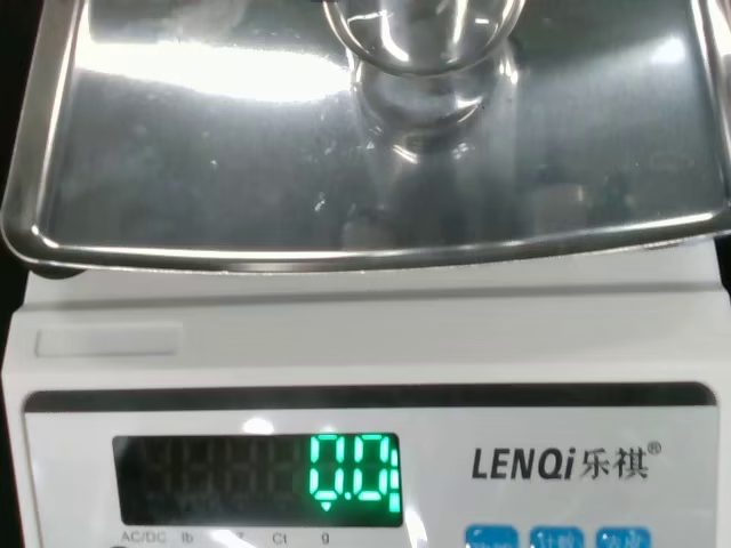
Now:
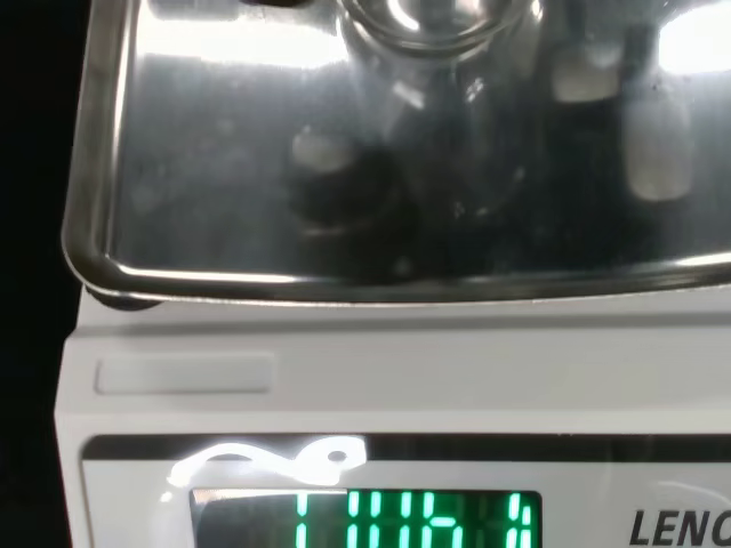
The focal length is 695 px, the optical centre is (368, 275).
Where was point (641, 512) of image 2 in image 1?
[479, 449]
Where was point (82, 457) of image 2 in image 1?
[24, 410]
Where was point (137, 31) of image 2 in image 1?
[76, 51]
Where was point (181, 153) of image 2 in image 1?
[104, 153]
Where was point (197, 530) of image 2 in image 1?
[119, 473]
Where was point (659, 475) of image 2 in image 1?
[498, 418]
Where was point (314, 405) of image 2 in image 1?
[215, 364]
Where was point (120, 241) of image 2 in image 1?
[48, 221]
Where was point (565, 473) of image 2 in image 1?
[422, 417]
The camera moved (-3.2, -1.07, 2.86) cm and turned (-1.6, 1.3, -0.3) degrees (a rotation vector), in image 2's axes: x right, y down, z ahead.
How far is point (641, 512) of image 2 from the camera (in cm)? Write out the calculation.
In image 1: (479, 449)
Lens distortion: small
With the camera's turn undone = (479, 449) rotated by (1.6, -1.3, 0.3) degrees = (461, 429)
Parallax in x = 461 - 641 = -180 px
Pixels from centre = 461 - 368 = 93 px
Depth = (focal length × move right - pixels from centre × move ahead) / parallax = (695 × (-3.2) - 93 × 2.86) / (-180) = (-2224 - 265.98) / (-180) = -2489.98 / (-180) = 13.8 cm
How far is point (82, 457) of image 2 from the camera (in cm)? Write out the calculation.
In image 1: (24, 410)
Lens distortion: small
With the camera's turn undone = (24, 410) rotated by (1.6, -1.3, 0.3) degrees = (5, 390)
Parallax in x = 5 - 82 = -77 px
Pixels from centre = 5 - 368 = -363 px
Depth = (focal length × move right - pixels from centre × move ahead) / parallax = (695 × (-3.2) - (-363) × 2.86) / (-77) = (-2224 - (-1038.18)) / (-77) = -1185.82 / (-77) = 15.4 cm
